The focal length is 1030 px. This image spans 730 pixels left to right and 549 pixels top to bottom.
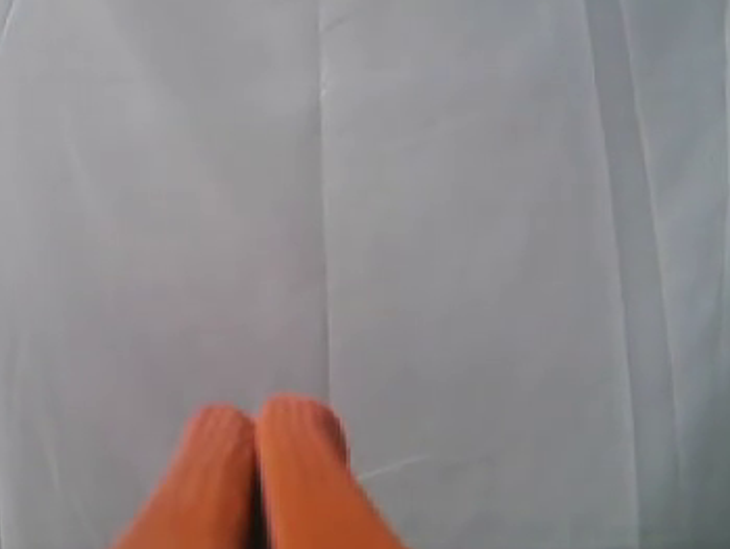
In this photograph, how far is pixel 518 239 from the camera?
712mm

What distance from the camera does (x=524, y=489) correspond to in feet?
2.518

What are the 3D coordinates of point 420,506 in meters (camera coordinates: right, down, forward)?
(0.039, 0.167, 0.767)

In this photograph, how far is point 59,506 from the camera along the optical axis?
751 millimetres

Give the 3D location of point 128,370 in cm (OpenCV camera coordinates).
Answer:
(-16.8, 6.8, 72.3)

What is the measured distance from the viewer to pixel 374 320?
72.3 centimetres

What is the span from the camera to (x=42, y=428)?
73.2 centimetres

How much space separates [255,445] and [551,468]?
686 mm

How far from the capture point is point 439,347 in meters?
0.732

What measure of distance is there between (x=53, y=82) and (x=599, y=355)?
0.418m

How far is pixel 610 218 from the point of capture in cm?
71.2

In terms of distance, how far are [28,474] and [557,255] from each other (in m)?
0.408

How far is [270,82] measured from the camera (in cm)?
66.9

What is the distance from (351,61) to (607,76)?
0.547 feet

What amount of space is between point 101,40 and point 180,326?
0.671ft

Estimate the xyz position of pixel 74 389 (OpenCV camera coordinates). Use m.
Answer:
(-0.207, 0.082, 0.725)

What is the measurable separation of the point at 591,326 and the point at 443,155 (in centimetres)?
16.0

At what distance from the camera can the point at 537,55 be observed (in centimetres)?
67.6
